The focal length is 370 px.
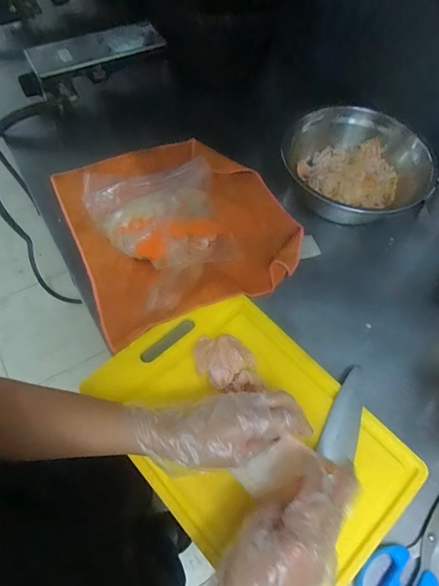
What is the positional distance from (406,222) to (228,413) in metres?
0.45

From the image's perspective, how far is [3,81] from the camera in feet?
3.09

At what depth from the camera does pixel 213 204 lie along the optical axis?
0.58 metres

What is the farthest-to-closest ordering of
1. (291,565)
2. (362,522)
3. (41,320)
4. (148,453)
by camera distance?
(41,320) > (362,522) > (148,453) > (291,565)

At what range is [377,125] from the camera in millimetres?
608

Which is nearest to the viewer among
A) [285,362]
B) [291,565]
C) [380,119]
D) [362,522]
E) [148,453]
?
[291,565]

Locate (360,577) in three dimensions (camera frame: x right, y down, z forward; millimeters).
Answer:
(145, 293, 369)

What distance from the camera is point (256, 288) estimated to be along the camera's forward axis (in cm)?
52.6

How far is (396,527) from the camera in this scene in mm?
395

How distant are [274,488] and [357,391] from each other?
172 millimetres

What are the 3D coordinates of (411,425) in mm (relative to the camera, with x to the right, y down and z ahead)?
(238, 165, 458)

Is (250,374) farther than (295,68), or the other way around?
(295,68)

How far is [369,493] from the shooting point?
0.40 m

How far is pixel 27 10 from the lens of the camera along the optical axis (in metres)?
0.81

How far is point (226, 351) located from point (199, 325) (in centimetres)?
6.2

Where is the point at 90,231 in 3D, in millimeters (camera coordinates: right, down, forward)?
(-197, -92, 560)

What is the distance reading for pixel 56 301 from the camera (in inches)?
52.72

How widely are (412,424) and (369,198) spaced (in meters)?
0.34

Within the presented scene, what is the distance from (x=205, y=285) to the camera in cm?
51.1

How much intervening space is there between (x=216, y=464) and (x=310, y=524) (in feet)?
0.32

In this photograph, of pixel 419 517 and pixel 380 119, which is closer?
pixel 419 517

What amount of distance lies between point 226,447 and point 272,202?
400 millimetres

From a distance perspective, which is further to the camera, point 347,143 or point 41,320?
point 41,320
